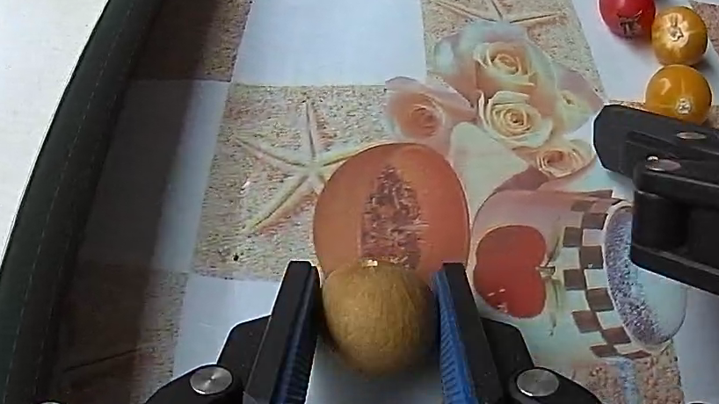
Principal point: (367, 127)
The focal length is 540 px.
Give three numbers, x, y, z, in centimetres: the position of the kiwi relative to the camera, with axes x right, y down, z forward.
(0.0, 3.4, 10.3)
